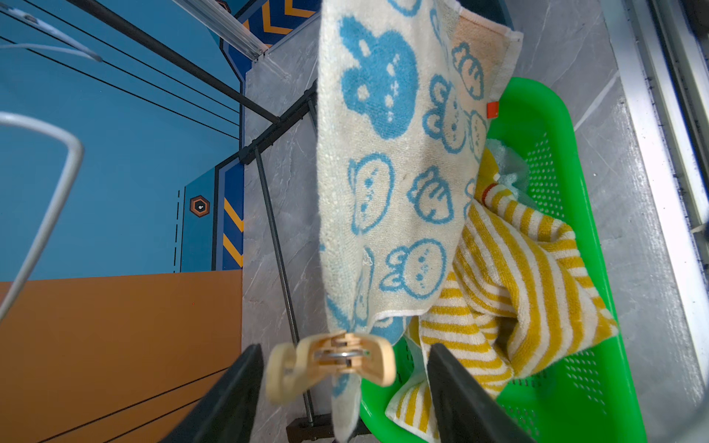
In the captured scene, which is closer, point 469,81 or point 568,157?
point 469,81

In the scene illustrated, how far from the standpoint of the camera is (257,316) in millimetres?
573

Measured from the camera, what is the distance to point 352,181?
0.404ft

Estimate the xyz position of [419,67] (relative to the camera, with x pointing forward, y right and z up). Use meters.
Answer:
(0.139, 0.040, 0.079)

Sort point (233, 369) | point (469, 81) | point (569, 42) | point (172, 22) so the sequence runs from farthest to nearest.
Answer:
point (172, 22) → point (569, 42) → point (469, 81) → point (233, 369)

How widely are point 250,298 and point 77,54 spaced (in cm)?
53.0

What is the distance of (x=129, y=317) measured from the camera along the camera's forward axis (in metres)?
0.431

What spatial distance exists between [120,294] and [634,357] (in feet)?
2.321

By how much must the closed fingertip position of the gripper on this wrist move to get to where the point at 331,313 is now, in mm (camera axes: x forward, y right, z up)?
(12, -7, 11)

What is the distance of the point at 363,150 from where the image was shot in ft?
0.416

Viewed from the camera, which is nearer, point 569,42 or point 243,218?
point 569,42

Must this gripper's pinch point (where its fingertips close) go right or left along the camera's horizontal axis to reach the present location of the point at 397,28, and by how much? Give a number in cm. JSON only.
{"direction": "right", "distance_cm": 2.4}

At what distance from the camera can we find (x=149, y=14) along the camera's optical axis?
0.535m

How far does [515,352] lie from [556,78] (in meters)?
0.324

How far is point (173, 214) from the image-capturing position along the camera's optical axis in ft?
1.684

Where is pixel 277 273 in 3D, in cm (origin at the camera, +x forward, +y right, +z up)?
(55.6, -15.7, -11.8)

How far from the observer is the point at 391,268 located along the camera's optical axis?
0.180 metres

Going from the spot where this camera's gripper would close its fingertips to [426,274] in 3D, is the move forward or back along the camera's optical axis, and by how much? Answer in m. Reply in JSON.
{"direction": "forward", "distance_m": 0.094}

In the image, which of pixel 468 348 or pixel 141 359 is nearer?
pixel 468 348

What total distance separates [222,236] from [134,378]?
0.281 metres

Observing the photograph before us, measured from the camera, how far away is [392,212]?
6.39 inches

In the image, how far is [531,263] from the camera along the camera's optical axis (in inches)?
8.32

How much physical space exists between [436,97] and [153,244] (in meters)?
0.547

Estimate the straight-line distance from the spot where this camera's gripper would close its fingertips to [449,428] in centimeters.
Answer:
3.9

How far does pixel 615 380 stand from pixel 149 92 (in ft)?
2.572

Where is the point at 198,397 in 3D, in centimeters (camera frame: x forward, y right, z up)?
(49.8, -29.9, -33.9)

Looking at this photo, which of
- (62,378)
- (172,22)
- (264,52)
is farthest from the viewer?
(264,52)
